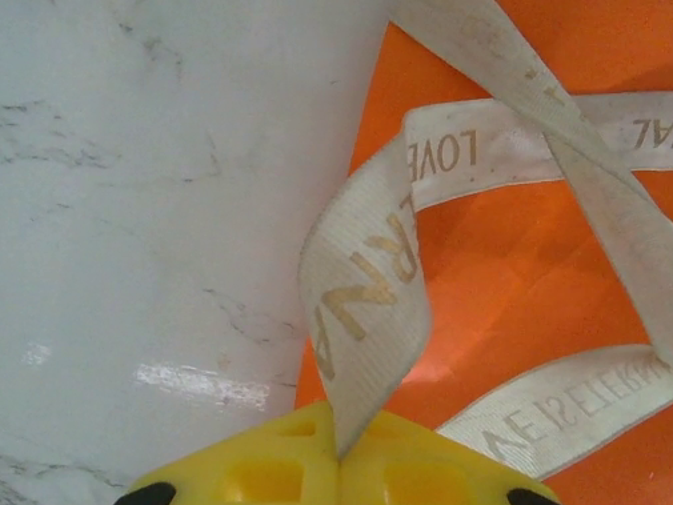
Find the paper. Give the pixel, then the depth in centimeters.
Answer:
[537,257], 18.9 centimeters

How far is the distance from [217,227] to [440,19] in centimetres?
9.6

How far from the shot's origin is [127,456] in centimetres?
19.1

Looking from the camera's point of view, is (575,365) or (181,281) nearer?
(181,281)

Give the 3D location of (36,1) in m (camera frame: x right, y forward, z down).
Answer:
(-0.084, 0.148, -0.070)

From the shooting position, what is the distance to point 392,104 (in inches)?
6.55

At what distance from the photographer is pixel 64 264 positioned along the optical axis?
16.9cm

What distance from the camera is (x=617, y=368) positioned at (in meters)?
0.199

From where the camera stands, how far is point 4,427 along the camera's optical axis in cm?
18.1

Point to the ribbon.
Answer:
(361, 301)

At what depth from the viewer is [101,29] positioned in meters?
0.152

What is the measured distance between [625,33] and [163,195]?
0.159 m

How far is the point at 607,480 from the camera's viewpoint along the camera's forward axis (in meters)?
0.214

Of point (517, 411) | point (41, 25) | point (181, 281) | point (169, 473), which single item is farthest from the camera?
point (517, 411)

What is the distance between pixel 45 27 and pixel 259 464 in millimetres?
142

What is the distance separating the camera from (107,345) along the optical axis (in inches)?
7.02

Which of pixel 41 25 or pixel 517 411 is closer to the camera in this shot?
pixel 41 25

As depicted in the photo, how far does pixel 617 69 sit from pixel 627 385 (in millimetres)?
115

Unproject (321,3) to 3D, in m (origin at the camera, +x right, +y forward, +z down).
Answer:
(-0.004, 0.159, -0.075)
